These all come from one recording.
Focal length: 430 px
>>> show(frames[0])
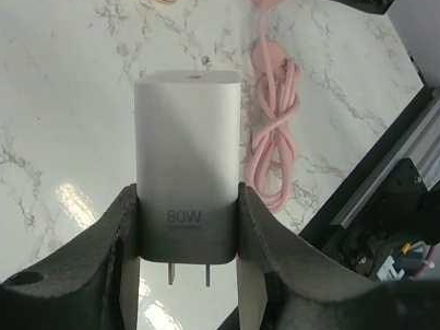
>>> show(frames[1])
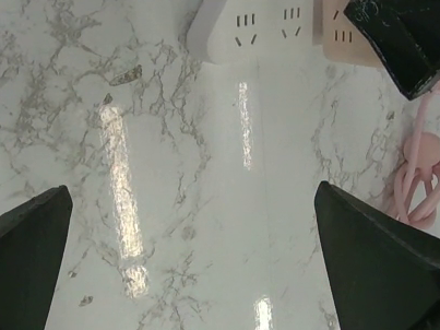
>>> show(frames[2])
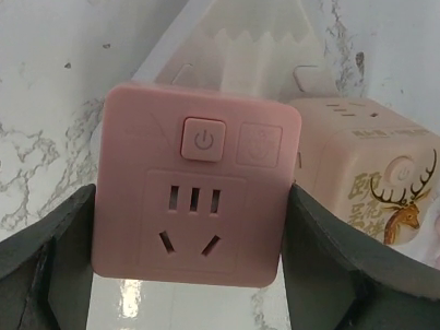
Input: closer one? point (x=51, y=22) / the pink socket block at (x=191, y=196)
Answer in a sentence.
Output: Looking at point (x=51, y=22) and the pink socket block at (x=191, y=196), what sits nearer the lens is the pink socket block at (x=191, y=196).
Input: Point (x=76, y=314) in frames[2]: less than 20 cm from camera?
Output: yes
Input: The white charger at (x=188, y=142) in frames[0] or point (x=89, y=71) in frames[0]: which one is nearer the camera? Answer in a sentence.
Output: When the white charger at (x=188, y=142) in frames[0] and point (x=89, y=71) in frames[0] are compared by distance to the camera, the closer is the white charger at (x=188, y=142) in frames[0].
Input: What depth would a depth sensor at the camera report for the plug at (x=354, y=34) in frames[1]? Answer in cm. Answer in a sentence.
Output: From where the picture was taken, the plug at (x=354, y=34) in frames[1] is about 29.2 cm away.
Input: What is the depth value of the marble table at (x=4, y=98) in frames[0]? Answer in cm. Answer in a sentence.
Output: The z-distance from the camera to the marble table at (x=4, y=98) in frames[0] is 34.6 cm.
